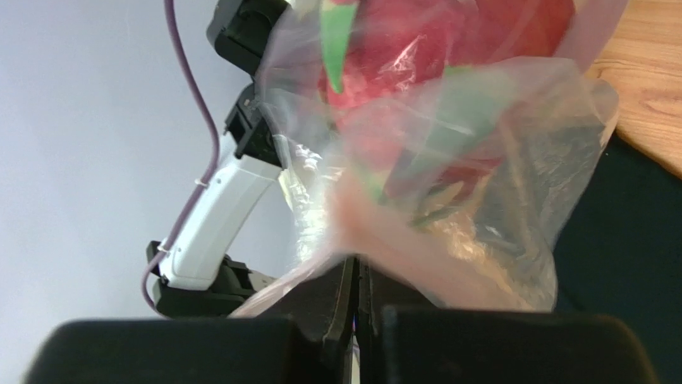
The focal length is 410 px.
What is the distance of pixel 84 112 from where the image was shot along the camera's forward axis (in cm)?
68.9

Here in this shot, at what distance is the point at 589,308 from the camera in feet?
1.279

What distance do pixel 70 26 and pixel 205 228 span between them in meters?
0.445

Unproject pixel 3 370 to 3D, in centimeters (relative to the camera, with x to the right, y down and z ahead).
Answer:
(-67.1, 35.5, 83.2)

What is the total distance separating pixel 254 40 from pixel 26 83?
51.6cm

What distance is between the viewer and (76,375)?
0.032 m

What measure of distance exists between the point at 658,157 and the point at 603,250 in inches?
3.78

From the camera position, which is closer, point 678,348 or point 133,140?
point 678,348

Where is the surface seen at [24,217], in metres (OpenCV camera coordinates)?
(-0.552, 0.044, 0.725)

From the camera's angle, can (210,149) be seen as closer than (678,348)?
No

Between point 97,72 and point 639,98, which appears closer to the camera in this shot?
point 639,98

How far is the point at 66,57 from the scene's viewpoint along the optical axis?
2.132 ft

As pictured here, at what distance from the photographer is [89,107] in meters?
0.689

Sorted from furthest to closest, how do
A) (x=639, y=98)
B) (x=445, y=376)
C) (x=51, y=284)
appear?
(x=51, y=284)
(x=639, y=98)
(x=445, y=376)

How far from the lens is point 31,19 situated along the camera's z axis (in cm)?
61.4

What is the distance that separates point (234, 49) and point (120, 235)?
59.3cm

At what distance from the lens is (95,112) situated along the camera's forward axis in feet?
2.280

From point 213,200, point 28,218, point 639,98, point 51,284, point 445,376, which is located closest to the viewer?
point 445,376

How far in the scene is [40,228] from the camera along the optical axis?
29.19 inches

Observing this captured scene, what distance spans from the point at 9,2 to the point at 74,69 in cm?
11.1

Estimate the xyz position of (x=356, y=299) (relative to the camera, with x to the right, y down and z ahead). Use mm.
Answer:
(4, 24, 91)

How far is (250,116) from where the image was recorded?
40.3cm

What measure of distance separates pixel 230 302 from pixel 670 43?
49.3cm
